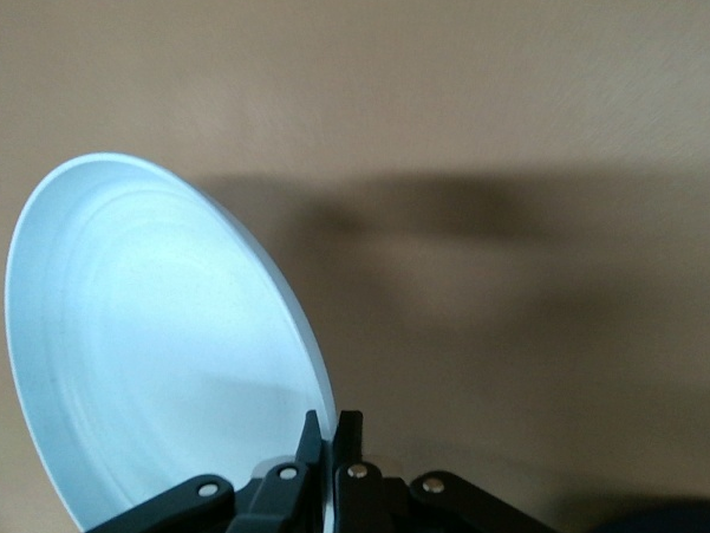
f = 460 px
Could you work out the distance between the point at 40,316 and the point at 141,378, in cm? Just the number.
=> 5.5
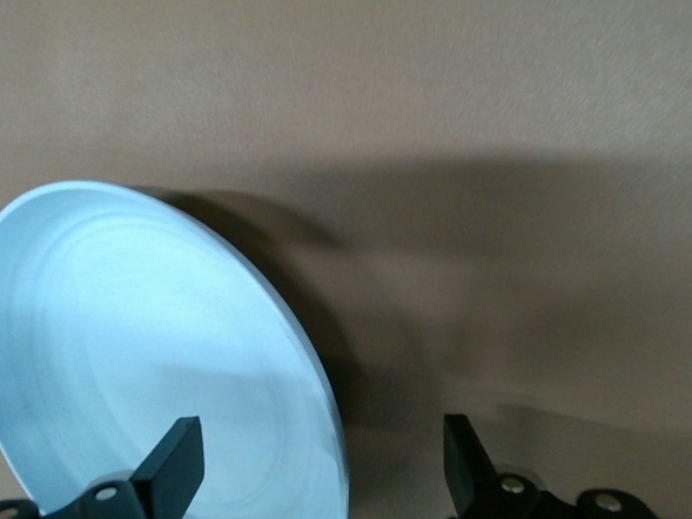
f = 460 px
Could you work out the distance between the point at 519,133 and the point at 148,269, in cm? Just the number.
=> 15.4
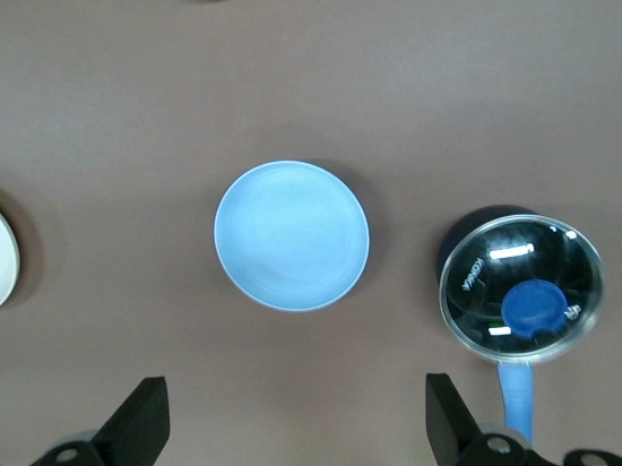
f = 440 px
Could you work out the distance between the point at 1,441 and the point at 329,144, in cm? Just the number.
=> 72.6
